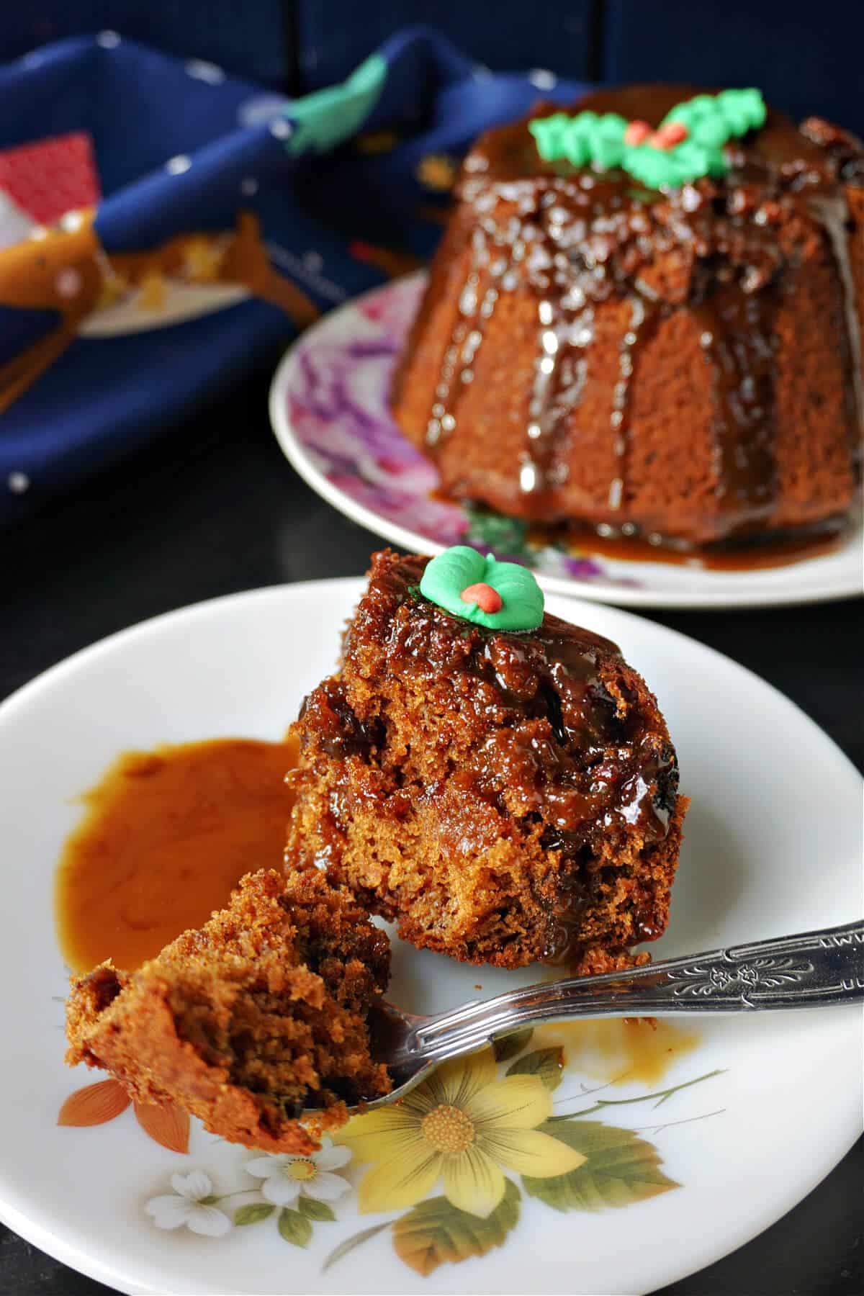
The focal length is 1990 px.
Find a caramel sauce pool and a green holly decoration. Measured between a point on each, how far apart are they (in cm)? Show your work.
Caramel sauce pool: at (168, 845), depth ≈ 38.8 cm
Green holly decoration: at (645, 157), depth ≈ 47.4 cm
Gap across the image ≈ 18.6 cm
Depth gap = 47.4 − 38.8 = 8.6 cm
Straight-line distance = √(gap across the image² + depth gap²) = √(18.6² + 8.6²) = 20.5 cm
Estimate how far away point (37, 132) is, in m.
0.638
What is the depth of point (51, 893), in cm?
36.9
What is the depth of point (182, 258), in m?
0.545
